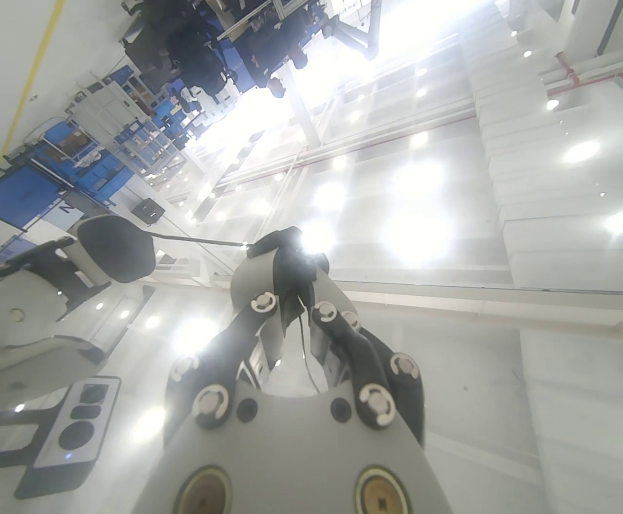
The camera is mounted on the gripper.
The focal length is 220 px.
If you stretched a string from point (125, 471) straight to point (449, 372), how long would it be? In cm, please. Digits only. 964.9
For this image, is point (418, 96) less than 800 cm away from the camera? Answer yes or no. No
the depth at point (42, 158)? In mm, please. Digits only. 4268
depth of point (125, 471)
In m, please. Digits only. 6.261
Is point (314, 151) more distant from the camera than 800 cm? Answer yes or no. Yes
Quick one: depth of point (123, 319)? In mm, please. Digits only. 9874
